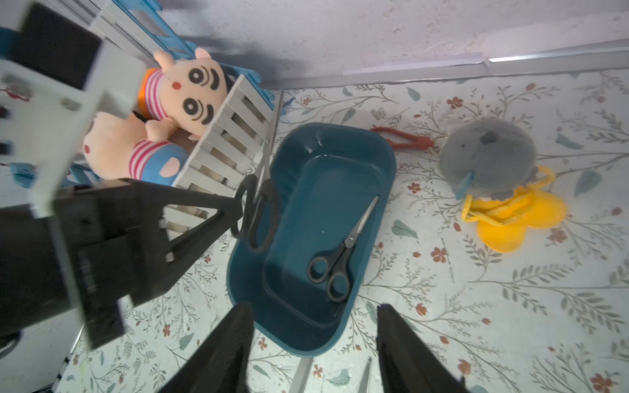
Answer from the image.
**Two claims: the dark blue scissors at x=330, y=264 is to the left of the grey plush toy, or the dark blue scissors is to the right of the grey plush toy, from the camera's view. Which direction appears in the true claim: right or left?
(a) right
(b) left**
b

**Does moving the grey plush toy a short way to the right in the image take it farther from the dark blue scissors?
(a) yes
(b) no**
a

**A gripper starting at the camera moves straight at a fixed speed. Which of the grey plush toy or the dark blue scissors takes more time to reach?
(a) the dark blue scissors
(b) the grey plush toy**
a

